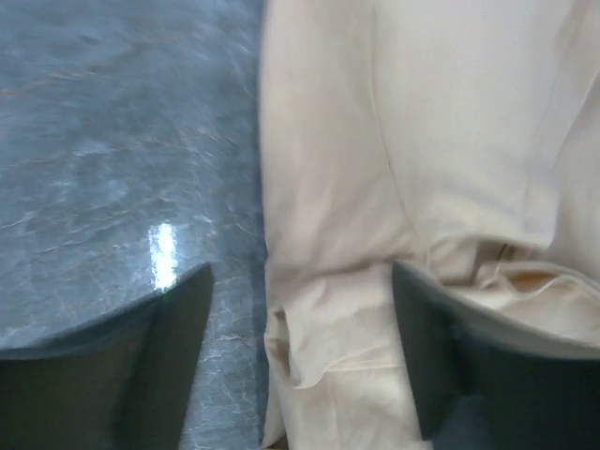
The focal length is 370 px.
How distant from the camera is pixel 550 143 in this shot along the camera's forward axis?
0.263 meters

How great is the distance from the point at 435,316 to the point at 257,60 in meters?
0.196

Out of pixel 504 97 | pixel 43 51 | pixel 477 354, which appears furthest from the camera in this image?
pixel 504 97

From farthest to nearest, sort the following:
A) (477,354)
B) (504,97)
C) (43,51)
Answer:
(504,97)
(43,51)
(477,354)

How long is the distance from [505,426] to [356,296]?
178 millimetres

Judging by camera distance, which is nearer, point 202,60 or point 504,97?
point 202,60

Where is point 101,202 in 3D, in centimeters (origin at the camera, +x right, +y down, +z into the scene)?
(-12.6, -1.5, 22.7)

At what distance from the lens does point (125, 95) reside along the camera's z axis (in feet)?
0.732

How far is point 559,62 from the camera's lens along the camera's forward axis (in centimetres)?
25.8

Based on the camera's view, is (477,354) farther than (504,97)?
No

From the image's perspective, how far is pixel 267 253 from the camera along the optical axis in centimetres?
24.4

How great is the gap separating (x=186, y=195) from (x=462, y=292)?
7.94 inches

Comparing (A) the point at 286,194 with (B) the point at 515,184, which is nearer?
(A) the point at 286,194

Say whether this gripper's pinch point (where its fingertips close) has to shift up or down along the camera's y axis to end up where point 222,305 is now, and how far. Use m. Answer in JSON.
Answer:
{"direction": "down", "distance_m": 0.034}

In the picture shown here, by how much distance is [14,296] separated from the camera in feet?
0.733

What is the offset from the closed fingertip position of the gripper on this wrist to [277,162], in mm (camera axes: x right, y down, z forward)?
(-15, -59, 83)

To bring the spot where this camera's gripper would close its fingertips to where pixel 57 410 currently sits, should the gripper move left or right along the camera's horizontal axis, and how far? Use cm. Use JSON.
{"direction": "left", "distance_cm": 4.0}

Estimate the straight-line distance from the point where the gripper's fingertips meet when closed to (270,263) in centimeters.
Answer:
9.5

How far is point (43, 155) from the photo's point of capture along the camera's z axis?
8.61 inches

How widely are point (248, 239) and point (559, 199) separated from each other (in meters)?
0.224

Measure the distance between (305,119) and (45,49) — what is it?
15.8cm

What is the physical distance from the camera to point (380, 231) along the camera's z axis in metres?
0.250

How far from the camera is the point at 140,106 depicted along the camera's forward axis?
225 millimetres

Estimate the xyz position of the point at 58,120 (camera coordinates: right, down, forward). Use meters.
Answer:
(-0.148, -0.064, 0.218)

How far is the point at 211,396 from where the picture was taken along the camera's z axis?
9.88 inches

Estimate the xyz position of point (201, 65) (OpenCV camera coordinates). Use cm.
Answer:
(-6.5, -10.1, 22.9)

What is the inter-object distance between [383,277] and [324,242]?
0.047 meters
